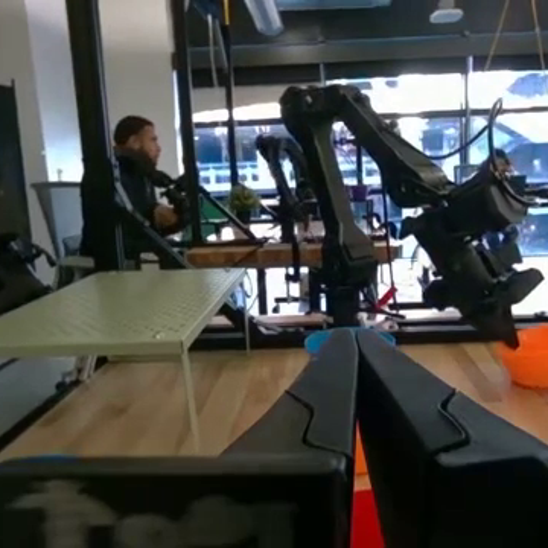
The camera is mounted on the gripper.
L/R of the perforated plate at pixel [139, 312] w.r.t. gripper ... left
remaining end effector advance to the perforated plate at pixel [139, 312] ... 14.0 inches
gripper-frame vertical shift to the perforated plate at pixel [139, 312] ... 6.2 inches down
